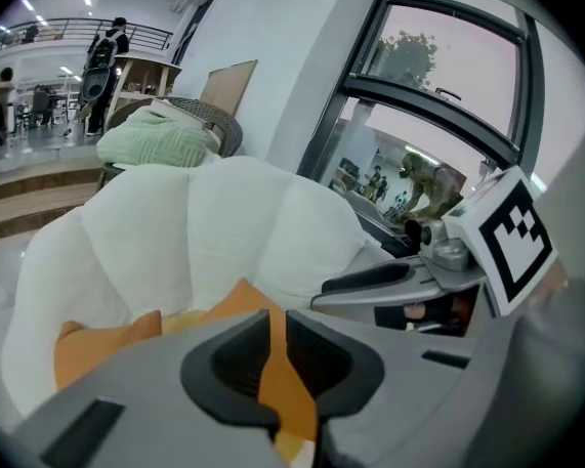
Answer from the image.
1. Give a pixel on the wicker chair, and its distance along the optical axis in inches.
(221,123), 23.0 inches
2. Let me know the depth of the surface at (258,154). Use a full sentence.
The distance from the camera to the surface at (258,154) is 24.2 inches.
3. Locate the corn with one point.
This photo doesn't show any corn.
